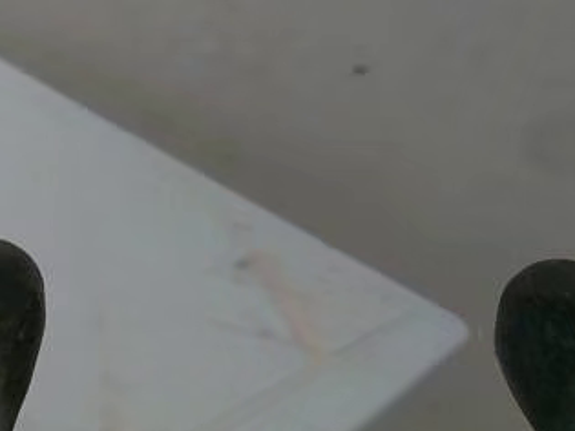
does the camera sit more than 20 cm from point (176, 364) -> yes
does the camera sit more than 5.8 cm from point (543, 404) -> yes
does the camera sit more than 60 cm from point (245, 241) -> no
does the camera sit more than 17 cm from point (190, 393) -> yes
